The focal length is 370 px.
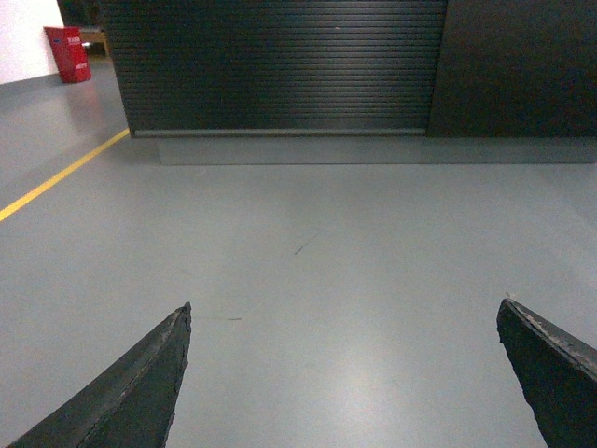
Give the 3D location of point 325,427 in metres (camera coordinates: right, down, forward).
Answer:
(0.033, 0.353, 0.668)

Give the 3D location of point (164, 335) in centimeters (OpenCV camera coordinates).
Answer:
(-3.2, 2.4, 8.5)

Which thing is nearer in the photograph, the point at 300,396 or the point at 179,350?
the point at 179,350

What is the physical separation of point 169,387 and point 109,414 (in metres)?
0.022

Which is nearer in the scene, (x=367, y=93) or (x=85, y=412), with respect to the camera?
(x=85, y=412)

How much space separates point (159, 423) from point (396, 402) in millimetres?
714

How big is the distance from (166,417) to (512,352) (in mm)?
84

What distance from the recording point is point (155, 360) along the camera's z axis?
0.259 feet

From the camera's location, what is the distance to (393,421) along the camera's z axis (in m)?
0.677

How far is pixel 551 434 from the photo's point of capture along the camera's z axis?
3.13 inches

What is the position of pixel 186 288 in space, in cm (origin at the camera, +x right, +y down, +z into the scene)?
(-32.5, 15.6, 100.9)

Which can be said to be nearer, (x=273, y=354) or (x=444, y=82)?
(x=273, y=354)

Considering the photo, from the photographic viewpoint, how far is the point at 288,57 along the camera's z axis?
1490 mm

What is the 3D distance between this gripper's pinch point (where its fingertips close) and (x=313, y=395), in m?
0.688

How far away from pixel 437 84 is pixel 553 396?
1.588 m

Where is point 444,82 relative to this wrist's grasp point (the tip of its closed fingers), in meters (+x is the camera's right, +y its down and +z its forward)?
(0.532, -0.608, 1.363)

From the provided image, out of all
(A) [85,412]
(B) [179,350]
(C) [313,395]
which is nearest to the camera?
(A) [85,412]

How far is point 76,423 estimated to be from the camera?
6.3 centimetres

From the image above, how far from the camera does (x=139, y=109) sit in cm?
164.1

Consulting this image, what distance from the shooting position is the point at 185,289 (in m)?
1.005

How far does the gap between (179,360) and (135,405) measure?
0.019 metres

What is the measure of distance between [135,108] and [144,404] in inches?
71.45

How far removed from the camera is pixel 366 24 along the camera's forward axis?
4.591 feet

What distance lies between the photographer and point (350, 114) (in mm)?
1578

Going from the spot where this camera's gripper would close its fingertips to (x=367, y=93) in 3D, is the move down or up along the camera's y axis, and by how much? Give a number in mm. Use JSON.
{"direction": "up", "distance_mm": 587}

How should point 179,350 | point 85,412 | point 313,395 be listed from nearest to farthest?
point 85,412 → point 179,350 → point 313,395

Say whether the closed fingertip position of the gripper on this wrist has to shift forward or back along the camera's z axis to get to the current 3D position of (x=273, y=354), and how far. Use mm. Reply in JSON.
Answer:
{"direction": "forward", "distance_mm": 706}
